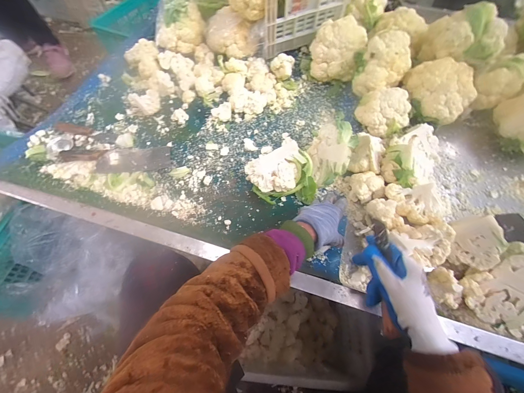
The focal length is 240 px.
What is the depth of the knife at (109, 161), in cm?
60.2
